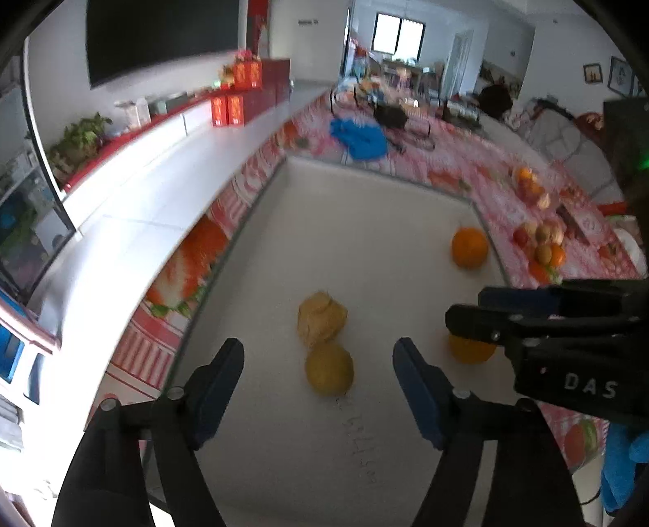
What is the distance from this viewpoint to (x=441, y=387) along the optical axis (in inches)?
2.88

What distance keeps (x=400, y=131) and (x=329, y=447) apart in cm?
53.9

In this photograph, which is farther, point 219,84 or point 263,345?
point 219,84

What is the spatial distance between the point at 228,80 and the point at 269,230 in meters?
2.578

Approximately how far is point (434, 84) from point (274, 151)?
5937 mm

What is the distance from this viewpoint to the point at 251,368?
5.18 inches

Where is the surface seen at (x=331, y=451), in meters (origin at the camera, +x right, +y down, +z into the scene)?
(0.005, 0.098, 0.106)

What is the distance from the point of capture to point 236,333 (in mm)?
145

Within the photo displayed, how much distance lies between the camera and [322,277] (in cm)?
18.2

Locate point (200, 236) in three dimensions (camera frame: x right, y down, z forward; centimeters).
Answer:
(-8.9, -2.0, 16.6)

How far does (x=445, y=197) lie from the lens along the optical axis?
0.787 feet

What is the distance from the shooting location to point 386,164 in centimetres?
33.3

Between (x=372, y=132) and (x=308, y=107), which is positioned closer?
(x=372, y=132)

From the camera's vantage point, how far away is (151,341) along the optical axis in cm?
11.8

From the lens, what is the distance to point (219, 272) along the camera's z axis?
13.9cm

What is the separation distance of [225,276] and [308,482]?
0.128m

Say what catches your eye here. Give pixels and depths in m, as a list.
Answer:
- orange (468, 352): 0.133 m
- papery husked fruit (322, 321): 0.131 m
- white tray (365, 169): 0.242 m
- round yellow-brown fruit (329, 368): 0.117 m

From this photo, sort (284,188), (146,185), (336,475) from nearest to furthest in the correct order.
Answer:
(336,475) → (284,188) → (146,185)
